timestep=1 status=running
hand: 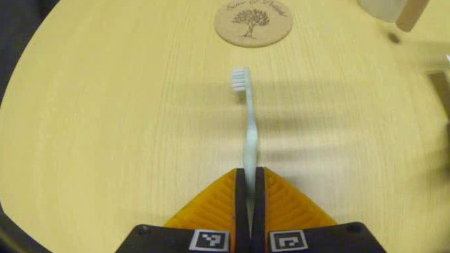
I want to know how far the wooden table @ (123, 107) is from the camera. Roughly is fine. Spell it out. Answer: Twenty-two centimetres
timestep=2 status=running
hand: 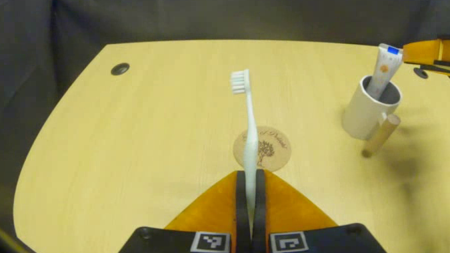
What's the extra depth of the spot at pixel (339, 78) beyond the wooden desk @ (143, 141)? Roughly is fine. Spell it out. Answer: Eight centimetres
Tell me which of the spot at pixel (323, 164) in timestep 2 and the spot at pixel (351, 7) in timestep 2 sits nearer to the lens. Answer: The spot at pixel (323, 164) in timestep 2
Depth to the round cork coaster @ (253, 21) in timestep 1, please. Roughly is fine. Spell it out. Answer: Twenty-three centimetres
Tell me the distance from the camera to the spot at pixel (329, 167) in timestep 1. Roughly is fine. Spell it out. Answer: Seventeen centimetres
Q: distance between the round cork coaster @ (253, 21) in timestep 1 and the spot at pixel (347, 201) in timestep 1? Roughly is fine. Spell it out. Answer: Twenty-five centimetres
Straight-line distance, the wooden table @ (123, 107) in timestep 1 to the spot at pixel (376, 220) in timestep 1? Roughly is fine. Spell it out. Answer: Twenty-nine centimetres
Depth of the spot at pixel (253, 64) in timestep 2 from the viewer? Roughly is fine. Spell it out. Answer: Forty-seven centimetres
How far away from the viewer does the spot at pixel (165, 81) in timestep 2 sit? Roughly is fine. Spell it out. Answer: Forty-five centimetres
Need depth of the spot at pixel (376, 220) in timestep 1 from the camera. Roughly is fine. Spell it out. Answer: Fifteen centimetres
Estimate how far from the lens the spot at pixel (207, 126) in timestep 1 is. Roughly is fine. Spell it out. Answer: Twenty centimetres
